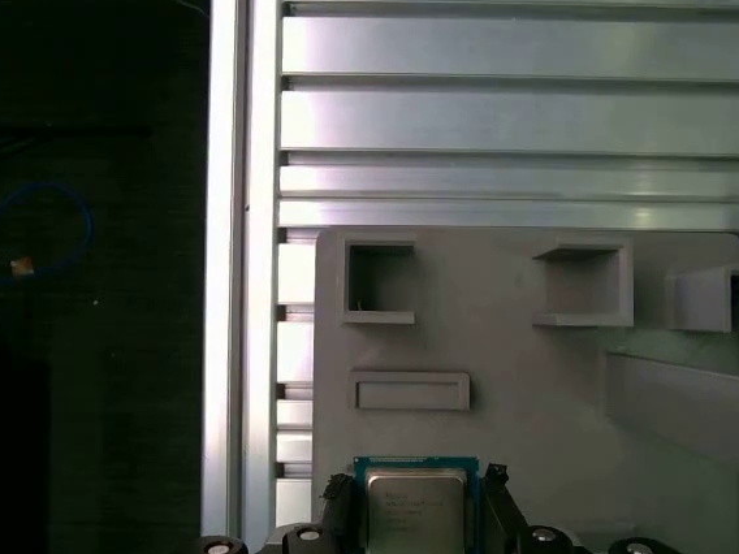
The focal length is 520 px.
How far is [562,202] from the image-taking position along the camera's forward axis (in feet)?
0.88

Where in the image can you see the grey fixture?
(556, 406)

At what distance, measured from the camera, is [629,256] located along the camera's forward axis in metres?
0.22

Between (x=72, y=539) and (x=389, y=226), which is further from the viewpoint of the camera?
(x=72, y=539)

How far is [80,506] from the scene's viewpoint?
1112 millimetres

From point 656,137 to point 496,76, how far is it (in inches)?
3.55

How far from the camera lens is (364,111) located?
273mm

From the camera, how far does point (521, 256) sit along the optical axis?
10.21 inches

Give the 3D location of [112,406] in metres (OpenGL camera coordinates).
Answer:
(-0.558, -0.282, -1.121)

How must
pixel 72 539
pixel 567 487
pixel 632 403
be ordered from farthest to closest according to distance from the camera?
1. pixel 72 539
2. pixel 567 487
3. pixel 632 403

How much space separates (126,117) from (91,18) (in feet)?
0.80

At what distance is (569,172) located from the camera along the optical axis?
0.27 meters

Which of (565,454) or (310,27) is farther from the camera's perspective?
(310,27)

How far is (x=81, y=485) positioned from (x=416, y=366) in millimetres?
1151

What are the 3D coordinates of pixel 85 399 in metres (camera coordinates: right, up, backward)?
(-0.619, -0.268, -1.124)

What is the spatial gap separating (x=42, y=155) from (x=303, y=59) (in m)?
1.14

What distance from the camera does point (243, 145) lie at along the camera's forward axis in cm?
27.7

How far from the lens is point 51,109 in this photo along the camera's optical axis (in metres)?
1.18
